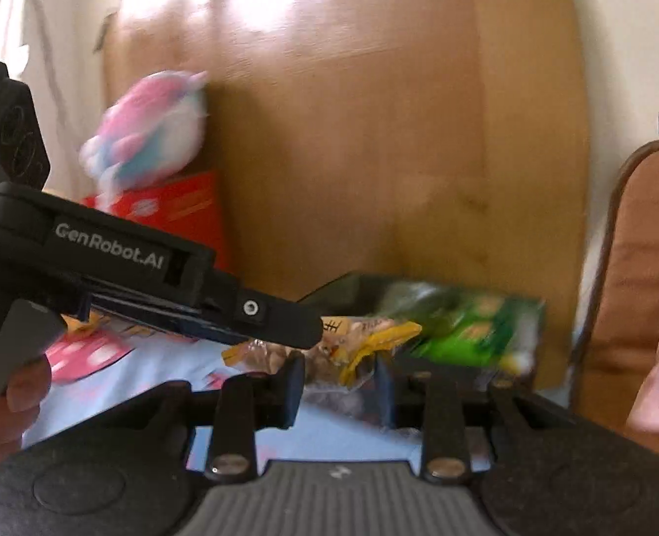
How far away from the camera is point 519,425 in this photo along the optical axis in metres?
0.064

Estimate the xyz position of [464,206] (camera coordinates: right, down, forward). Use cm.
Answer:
(11.9, -5.5, 30.5)

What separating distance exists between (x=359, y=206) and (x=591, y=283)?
0.240 m

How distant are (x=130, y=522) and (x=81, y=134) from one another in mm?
816

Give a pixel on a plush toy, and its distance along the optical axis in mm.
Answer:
(150, 119), 337 mm

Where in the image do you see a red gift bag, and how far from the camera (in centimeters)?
(175, 212), 38.2 centimeters

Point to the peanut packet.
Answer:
(377, 340)

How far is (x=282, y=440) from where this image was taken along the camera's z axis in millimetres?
259

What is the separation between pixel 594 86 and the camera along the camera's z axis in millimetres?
212

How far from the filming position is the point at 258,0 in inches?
13.02

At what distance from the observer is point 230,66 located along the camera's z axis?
38.5 cm

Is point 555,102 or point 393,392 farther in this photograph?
point 555,102

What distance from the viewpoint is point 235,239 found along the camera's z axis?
47.1cm

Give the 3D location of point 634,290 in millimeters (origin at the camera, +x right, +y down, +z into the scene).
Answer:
(264, 19, 235)

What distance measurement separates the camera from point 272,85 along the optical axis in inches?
14.27

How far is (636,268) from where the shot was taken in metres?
0.230

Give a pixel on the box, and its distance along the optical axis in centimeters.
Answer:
(338, 286), 35.3 centimeters

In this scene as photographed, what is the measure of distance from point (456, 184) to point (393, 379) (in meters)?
0.245

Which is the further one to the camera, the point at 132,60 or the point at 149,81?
the point at 132,60

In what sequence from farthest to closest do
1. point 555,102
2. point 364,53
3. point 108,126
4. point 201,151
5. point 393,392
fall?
point 201,151 → point 108,126 → point 364,53 → point 555,102 → point 393,392

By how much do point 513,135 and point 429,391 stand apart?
0.817ft

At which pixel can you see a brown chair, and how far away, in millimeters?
(633,276), 233 millimeters
